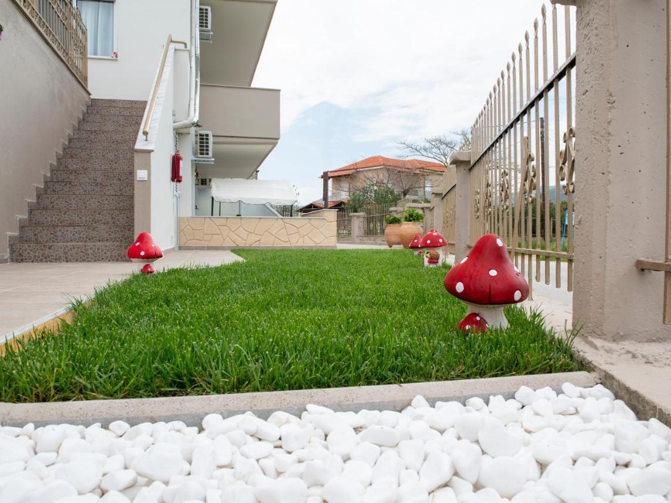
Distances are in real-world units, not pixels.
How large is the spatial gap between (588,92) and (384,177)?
3536cm

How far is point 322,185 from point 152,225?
30.2m

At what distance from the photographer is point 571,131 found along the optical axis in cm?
273

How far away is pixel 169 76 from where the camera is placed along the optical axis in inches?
374

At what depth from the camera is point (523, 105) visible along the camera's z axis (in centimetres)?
368

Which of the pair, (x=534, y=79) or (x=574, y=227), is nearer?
(x=574, y=227)

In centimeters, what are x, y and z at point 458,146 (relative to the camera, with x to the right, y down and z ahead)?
(853, -725, 3281)

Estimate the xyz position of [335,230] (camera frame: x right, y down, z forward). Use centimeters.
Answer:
(1, -61, 1367)

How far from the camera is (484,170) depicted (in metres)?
5.24

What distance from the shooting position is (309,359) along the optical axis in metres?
1.85

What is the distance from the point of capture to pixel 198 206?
21.3 metres

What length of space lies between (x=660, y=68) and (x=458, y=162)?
13.7 feet

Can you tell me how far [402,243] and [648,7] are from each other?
45.3 ft

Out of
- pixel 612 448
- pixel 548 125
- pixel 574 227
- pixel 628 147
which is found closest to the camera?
pixel 612 448

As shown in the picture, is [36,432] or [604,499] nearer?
[604,499]

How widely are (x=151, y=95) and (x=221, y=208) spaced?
13.9m

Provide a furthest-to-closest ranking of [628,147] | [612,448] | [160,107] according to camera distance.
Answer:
[160,107] → [628,147] → [612,448]

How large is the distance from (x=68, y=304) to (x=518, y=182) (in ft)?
11.6

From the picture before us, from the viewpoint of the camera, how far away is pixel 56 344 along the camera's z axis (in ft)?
6.81

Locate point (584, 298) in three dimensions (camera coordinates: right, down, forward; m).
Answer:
(1.16, 0.22, 2.21)

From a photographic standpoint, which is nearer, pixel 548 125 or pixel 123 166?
pixel 548 125

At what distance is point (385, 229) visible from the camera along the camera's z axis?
18.0 metres

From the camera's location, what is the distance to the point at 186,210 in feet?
41.8
